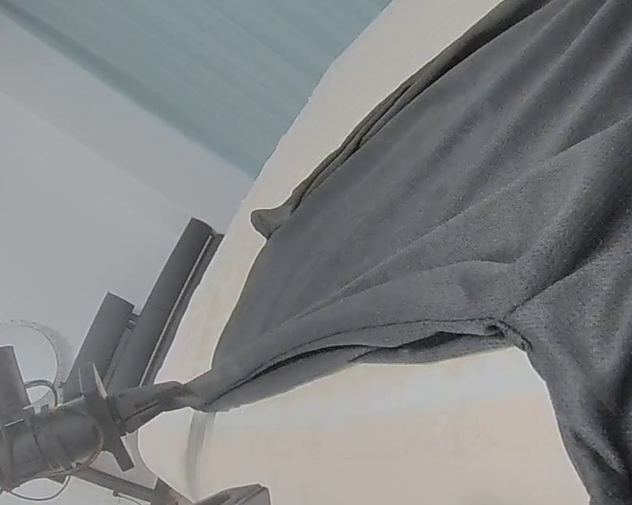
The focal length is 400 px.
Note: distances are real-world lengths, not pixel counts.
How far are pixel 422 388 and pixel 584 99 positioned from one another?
143 mm

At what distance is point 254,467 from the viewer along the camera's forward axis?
10.09 inches

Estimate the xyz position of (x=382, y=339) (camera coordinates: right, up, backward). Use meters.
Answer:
(0.028, -0.038, -0.174)

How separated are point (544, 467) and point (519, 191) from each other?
10.8 centimetres

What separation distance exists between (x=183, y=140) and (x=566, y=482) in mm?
2917

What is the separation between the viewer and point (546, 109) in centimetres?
16.5

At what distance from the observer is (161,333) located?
2.288 meters

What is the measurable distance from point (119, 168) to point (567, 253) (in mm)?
2731

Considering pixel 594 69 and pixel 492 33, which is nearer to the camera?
pixel 594 69

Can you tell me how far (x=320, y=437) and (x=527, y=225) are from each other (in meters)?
0.146

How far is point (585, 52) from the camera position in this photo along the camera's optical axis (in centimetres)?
15.7

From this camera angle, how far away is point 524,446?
3.85 inches

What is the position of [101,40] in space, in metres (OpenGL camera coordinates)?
(-1.345, 1.243, -2.281)

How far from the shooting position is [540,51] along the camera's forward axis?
0.194 metres

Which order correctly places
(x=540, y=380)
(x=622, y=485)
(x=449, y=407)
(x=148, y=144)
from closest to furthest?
(x=622, y=485)
(x=540, y=380)
(x=449, y=407)
(x=148, y=144)

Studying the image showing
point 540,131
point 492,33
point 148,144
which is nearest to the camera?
point 540,131

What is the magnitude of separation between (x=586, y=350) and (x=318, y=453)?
150 millimetres

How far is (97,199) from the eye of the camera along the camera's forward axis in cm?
261.3

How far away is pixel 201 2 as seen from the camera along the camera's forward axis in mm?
1885

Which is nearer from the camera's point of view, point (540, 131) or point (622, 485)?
point (622, 485)

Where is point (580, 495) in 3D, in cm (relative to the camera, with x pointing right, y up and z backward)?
(6.3, -6.2, -7.6)

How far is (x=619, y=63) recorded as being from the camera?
0.133 metres

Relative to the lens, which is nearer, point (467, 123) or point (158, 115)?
point (467, 123)
